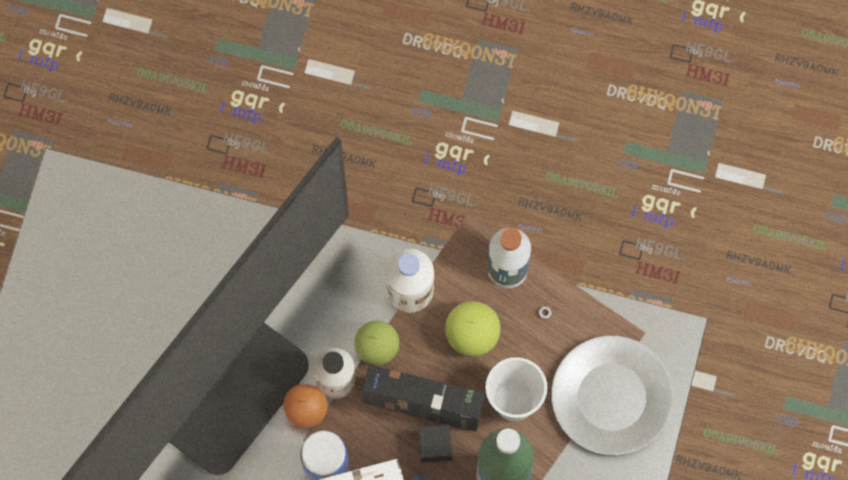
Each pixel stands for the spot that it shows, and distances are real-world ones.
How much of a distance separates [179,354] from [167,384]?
6.9 cm

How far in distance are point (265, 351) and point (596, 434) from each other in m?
0.488

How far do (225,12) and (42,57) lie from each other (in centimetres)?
32.6

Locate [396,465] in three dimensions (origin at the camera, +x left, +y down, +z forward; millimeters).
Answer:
(37, 305, 3756)

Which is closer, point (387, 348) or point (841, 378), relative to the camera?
point (387, 348)

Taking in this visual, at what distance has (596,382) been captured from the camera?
3983 mm

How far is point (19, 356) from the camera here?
3999mm

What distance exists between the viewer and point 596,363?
13.084 ft

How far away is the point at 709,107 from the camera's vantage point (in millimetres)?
4785

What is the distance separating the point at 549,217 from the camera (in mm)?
4734

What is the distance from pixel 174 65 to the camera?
15.769 feet

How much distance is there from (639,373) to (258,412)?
54.8cm

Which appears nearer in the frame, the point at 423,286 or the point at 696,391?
the point at 423,286

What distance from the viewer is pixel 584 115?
478.1 centimetres

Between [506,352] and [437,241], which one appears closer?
[506,352]

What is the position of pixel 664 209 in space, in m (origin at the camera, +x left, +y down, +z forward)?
(-0.410, -0.052, 4.738)

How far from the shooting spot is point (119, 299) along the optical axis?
402.1 centimetres

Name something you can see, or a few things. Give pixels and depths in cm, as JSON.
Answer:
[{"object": "box", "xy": [423, 397], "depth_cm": 388.7}, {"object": "cup", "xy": [516, 388], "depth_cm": 398.1}]
